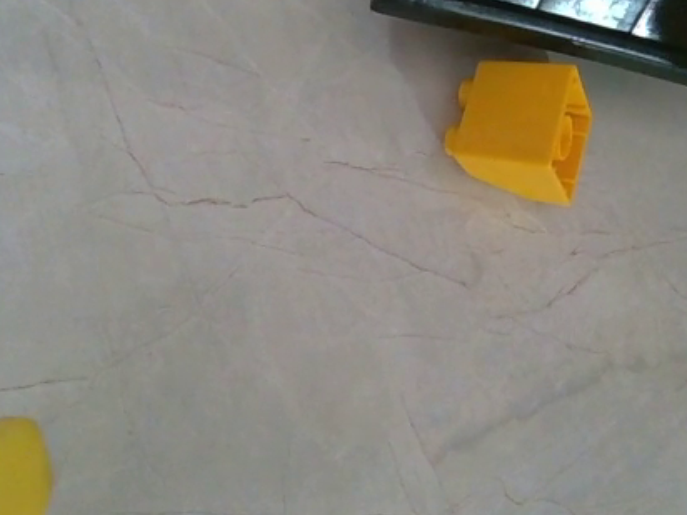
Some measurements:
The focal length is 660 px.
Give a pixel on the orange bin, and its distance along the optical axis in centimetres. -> I can't spot any orange bin.
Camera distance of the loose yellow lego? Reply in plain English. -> The camera sees the loose yellow lego at a depth of 17.7 cm.
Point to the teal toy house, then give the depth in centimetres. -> I can't see the teal toy house here.
